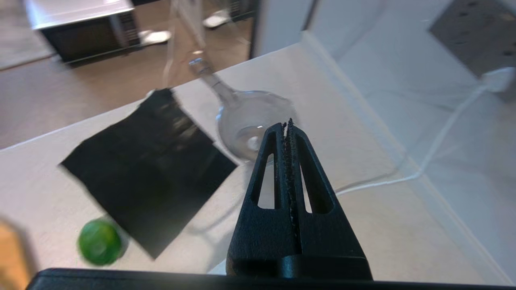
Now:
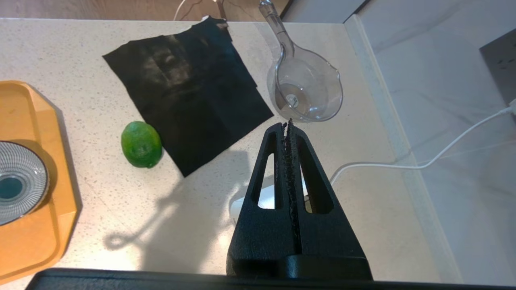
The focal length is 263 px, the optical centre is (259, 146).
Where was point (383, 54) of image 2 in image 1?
[344, 61]
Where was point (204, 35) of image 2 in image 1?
[152, 109]
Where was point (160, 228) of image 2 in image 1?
out of view
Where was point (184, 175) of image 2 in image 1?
[154, 257]
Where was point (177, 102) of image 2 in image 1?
[136, 184]
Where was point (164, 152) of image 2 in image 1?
[129, 240]
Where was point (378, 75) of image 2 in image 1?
[347, 83]
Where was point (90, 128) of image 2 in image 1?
[57, 237]
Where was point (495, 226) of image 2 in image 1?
out of view
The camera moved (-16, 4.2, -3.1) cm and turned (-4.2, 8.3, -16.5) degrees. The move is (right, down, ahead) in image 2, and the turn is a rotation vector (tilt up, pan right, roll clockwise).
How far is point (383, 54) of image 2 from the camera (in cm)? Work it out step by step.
In image 1: (344, 61)
Lens distortion: small
Without the rotation = (344, 61) rotated by (4.2, -8.3, 16.5) degrees = (328, 66)
Disparity in x = 328 - 383 = -55 px
Pixels from centre = 328 - 259 = 69 px
Depth = (focal length * move right - pixels from centre * move ahead) / disparity = (263 * (-16) - 69 * (-3.1)) / (-55) = (-4208 - (-213.9)) / (-55) = -3994.1 / (-55) = 72.6 cm
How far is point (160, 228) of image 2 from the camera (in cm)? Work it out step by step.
In image 1: out of view, so can't triangulate
Depth by eye ≈ 43.6 cm
